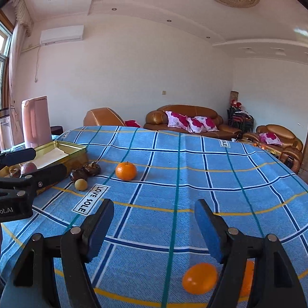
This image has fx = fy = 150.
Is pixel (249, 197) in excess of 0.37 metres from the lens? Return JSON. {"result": false}
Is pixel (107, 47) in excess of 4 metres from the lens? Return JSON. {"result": false}
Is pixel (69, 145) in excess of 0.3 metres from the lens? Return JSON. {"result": true}
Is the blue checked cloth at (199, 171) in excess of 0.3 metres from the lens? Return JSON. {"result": true}
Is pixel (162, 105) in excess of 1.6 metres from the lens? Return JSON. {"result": true}
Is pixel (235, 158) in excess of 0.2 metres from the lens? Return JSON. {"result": true}
